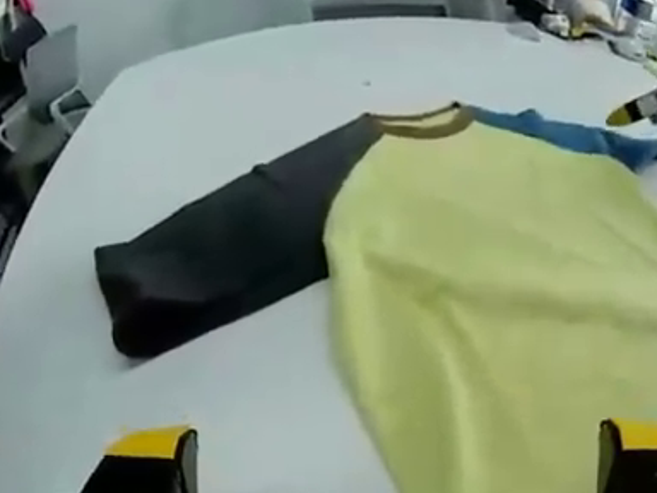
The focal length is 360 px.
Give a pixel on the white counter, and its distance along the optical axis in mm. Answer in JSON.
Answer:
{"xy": [235, 423], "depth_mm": 169}

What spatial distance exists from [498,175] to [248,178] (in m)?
0.221

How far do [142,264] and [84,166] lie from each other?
0.926 feet

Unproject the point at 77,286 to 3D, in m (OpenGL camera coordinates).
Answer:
(-0.209, -0.029, -0.247)

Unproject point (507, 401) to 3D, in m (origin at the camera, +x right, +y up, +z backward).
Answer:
(0.090, -0.080, -0.158)

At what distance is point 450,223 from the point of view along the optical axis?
25.1 cm

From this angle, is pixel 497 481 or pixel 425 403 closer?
pixel 497 481

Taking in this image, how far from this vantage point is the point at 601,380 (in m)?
0.156

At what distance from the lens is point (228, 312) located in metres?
0.213

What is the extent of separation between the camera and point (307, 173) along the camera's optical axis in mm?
308

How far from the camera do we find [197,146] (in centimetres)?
38.1

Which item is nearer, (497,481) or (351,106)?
(497,481)

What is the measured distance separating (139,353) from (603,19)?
8.466 feet

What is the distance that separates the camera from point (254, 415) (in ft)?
0.564

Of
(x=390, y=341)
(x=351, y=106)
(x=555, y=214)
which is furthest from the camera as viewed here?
(x=351, y=106)

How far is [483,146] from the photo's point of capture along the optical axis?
0.326 metres

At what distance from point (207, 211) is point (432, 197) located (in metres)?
0.179

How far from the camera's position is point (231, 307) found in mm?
215
